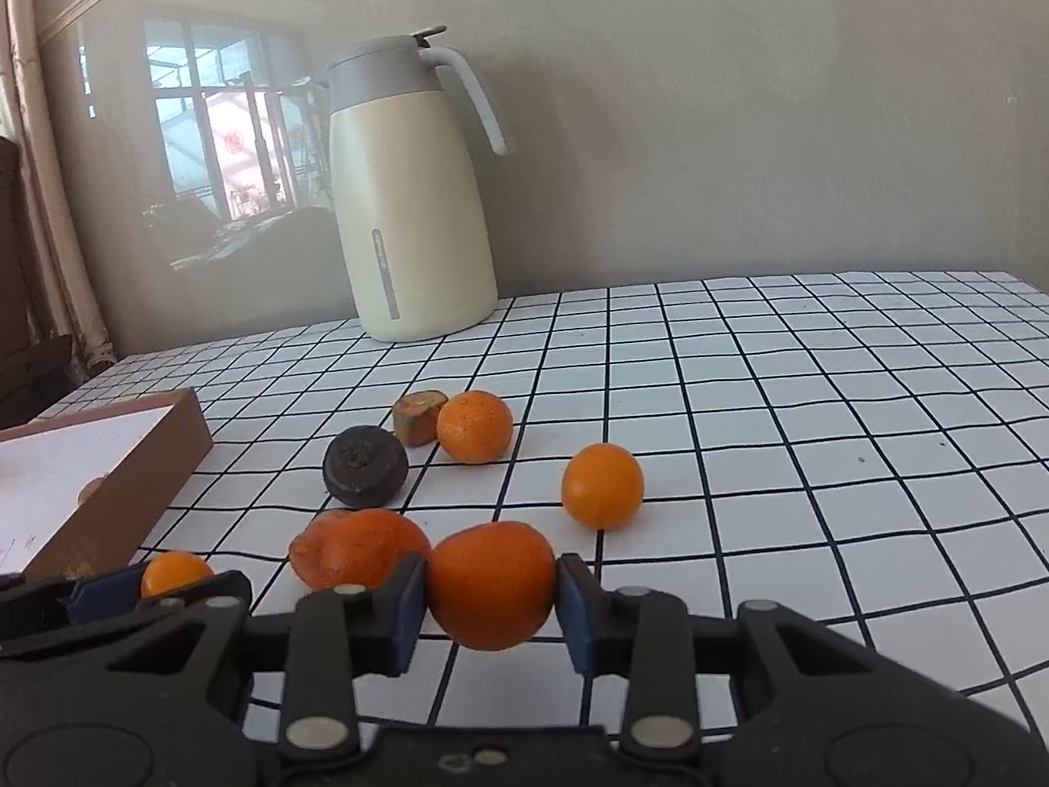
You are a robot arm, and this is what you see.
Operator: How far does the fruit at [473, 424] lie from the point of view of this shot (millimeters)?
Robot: Roughly 291 millimeters from the viewpoint.
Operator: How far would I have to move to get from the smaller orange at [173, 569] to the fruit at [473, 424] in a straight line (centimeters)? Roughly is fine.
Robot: That's roughly 16 centimeters.
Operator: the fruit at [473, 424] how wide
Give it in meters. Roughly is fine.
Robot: 0.04 meters wide.
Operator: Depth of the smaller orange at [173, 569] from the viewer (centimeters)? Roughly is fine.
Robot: About 19 centimeters from the camera.
